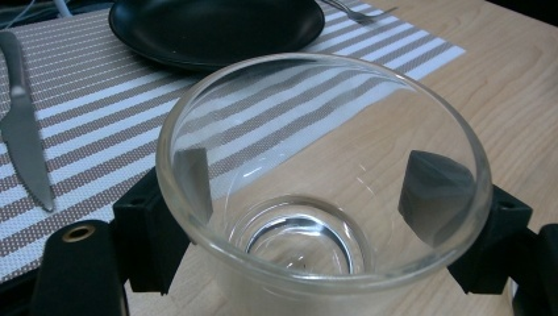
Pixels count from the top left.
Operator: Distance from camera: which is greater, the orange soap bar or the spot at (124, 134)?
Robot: Can't see any orange soap bar.
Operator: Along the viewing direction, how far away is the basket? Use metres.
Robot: No basket in this image.
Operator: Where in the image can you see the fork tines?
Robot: (361, 16)
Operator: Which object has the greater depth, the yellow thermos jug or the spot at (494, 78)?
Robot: Not in frame.
